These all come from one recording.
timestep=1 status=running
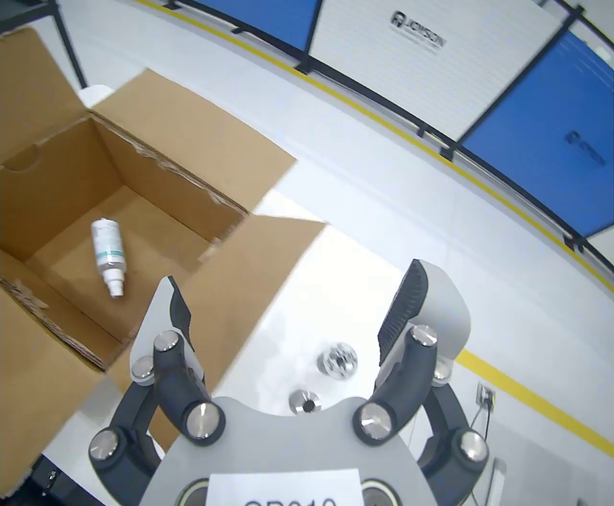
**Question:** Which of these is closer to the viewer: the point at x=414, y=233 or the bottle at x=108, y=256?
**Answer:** The bottle at x=108, y=256.

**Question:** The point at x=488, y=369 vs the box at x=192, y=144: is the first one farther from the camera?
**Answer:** Yes.

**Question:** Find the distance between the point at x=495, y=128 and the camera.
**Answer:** 177 centimeters.

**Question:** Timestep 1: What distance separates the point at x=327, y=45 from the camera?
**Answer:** 191 centimeters.

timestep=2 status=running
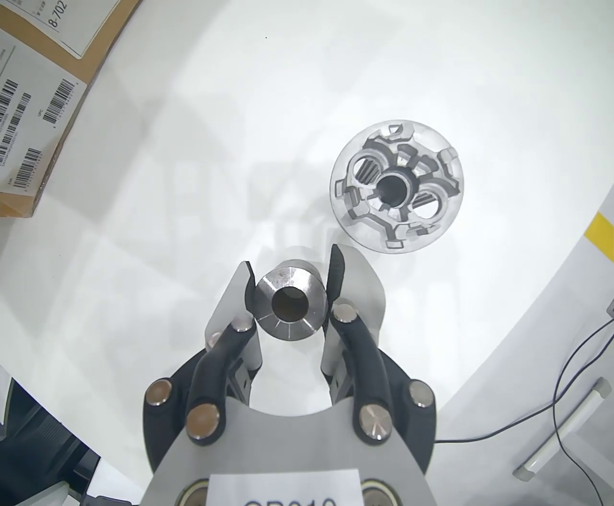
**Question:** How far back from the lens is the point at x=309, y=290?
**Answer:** 10 centimeters.

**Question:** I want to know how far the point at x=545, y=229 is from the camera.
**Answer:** 14 centimeters.

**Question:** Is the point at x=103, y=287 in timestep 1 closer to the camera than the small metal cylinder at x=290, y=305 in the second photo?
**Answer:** No.

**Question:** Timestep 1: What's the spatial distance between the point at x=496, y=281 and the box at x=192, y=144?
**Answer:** 189 centimeters.

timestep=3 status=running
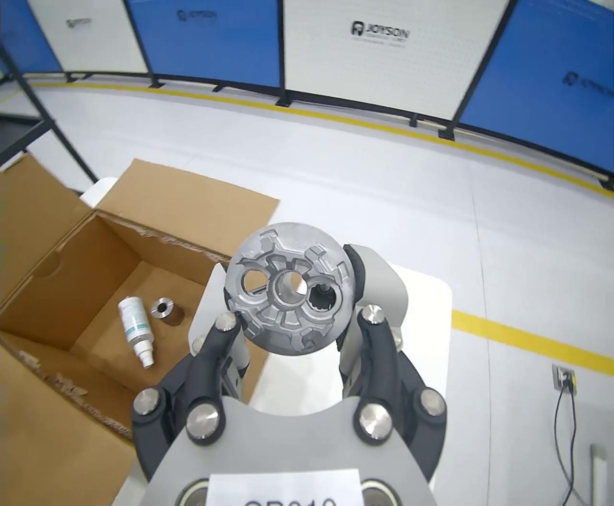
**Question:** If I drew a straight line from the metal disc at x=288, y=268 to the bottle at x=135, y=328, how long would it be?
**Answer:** 41 centimeters.

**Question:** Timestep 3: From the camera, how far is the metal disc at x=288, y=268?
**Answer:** 10 centimeters.

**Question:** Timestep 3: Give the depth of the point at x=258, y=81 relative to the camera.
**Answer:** 221 centimeters.

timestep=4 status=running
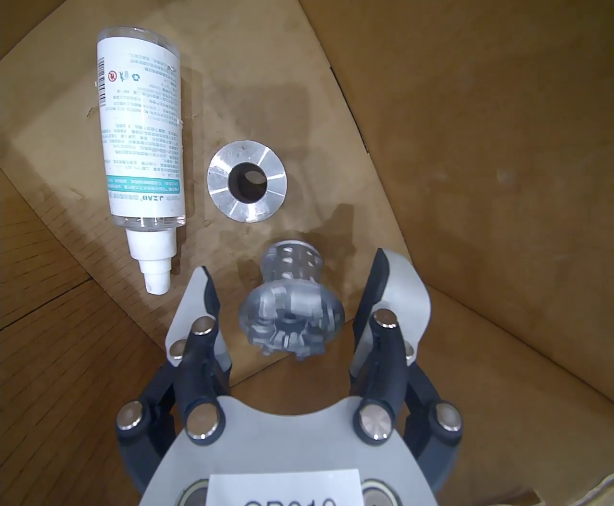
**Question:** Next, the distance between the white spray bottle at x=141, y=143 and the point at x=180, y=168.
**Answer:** 2 centimeters.

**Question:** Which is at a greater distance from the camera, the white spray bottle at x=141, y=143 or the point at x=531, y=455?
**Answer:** The white spray bottle at x=141, y=143.

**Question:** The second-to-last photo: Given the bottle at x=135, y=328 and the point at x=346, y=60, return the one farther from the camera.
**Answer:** The point at x=346, y=60.

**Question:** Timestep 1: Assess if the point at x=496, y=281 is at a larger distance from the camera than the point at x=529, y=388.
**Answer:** Yes.

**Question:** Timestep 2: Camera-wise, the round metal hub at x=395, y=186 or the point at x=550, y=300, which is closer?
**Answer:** The round metal hub at x=395, y=186.

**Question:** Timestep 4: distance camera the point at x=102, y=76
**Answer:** 10 centimeters.

